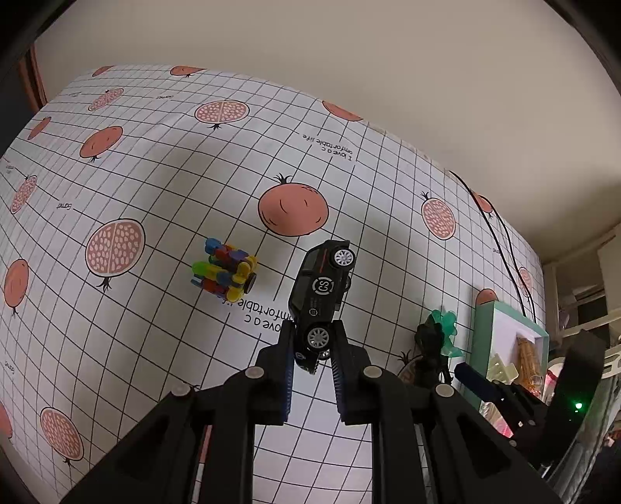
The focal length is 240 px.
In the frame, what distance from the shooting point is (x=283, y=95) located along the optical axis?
0.877 ft

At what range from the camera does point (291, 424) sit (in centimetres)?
15.1

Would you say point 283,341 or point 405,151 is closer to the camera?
point 283,341

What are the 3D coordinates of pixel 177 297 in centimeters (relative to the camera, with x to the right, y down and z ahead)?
(-10.0, 2.4, 16.1)

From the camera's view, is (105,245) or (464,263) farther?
(464,263)

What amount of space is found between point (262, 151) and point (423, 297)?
22.4 cm

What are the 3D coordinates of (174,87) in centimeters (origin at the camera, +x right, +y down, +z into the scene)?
(-19.8, -26.4, 23.2)

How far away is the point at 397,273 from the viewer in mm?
219

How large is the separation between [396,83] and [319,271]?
305 millimetres

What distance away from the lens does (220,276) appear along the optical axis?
14.7 centimetres

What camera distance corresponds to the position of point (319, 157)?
242 mm

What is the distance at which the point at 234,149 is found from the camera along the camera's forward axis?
0.22 metres

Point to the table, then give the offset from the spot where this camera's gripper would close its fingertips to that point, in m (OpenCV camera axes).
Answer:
(155,186), offset (-0.145, -0.111, 0.052)

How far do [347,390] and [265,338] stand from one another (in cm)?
10.9

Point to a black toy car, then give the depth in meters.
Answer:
[323, 295], 0.109 meters

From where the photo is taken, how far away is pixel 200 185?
0.20 meters

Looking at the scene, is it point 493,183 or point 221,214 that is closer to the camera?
point 221,214

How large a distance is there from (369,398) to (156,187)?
23.2 cm

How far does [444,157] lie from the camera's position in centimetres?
31.4
